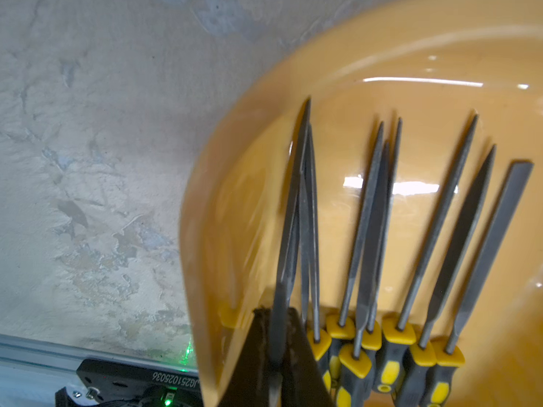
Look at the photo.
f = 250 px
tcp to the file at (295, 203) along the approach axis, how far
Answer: approx. 3.2cm
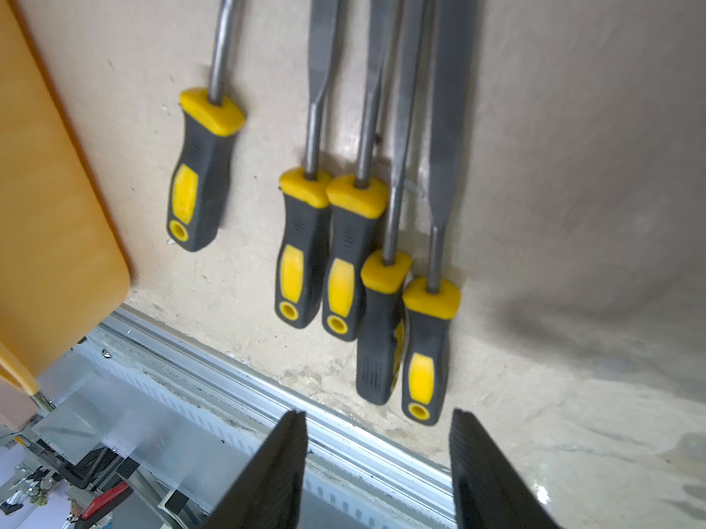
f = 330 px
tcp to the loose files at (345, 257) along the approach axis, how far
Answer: approx. 2.4cm
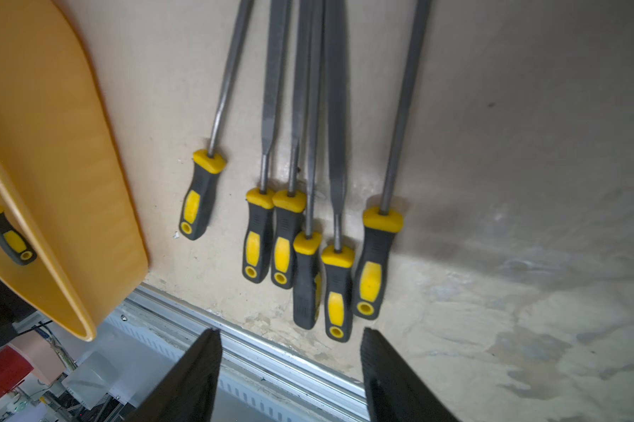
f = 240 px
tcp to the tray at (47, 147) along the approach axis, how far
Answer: approx. 6.6cm
